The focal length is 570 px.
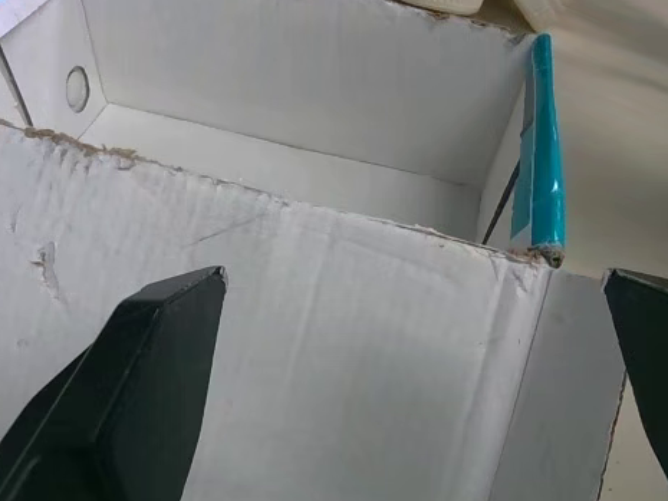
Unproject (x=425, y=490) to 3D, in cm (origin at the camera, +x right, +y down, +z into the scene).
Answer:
(2.1, 5.4, 12.5)

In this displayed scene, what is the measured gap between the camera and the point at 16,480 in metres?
0.058

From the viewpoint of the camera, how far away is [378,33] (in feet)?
0.713

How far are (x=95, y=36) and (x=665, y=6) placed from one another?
0.481 meters

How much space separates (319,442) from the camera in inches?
5.01

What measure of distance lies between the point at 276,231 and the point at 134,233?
0.032m

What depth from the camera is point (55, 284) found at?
0.134m

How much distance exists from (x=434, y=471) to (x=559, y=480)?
2.7 centimetres

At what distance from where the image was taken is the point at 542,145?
0.159m

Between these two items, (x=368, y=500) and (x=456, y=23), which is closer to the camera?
(x=368, y=500)

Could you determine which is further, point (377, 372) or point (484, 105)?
point (484, 105)

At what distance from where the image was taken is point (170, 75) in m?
0.251

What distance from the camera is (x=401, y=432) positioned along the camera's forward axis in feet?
0.410

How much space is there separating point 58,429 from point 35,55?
189mm

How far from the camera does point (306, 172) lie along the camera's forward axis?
0.255 meters

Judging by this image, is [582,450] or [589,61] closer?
[582,450]

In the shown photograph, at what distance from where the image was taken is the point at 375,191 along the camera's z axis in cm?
25.1

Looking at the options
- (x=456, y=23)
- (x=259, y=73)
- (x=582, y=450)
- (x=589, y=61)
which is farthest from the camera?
(x=589, y=61)

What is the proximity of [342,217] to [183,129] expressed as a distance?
0.162 m

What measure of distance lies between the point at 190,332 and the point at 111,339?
0.016m

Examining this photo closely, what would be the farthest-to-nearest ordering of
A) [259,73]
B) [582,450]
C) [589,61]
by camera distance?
[589,61], [259,73], [582,450]

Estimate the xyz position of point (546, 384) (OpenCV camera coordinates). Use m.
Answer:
(0.046, 0.029, 0.120)

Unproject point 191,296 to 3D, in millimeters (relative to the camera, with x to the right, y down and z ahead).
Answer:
(-22, 7, 90)
